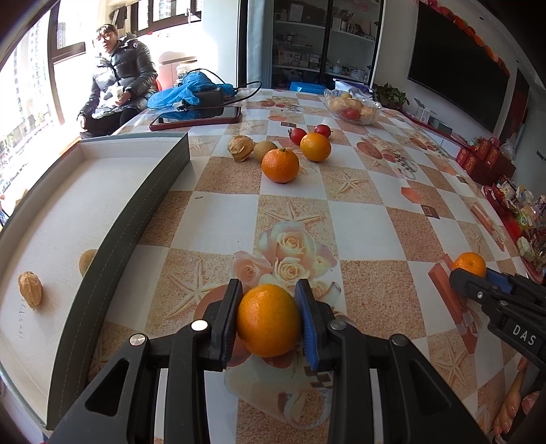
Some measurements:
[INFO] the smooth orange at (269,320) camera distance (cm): 8.7
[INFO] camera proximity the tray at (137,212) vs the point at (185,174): tray at (137,212)
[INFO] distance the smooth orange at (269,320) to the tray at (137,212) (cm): 12.2
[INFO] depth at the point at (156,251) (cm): 14.1
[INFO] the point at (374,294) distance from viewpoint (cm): 12.8
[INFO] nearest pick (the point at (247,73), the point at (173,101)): point at (173,101)
